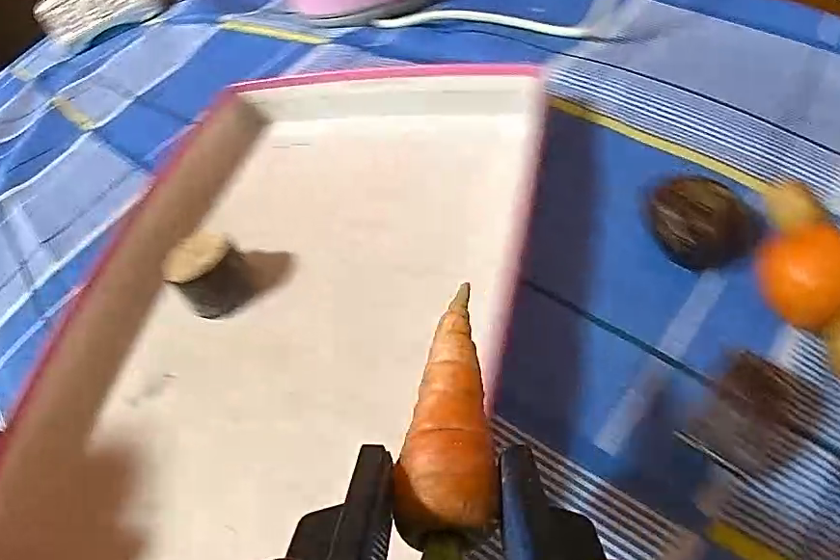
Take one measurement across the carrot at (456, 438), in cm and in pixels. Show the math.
Real span ≈ 1.7 cm
Edges: (405, 438), (490, 438)
Apparent span = 490 - 405 = 85 px
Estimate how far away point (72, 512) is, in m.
0.200
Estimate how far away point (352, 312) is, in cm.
23.7
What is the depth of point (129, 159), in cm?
38.0
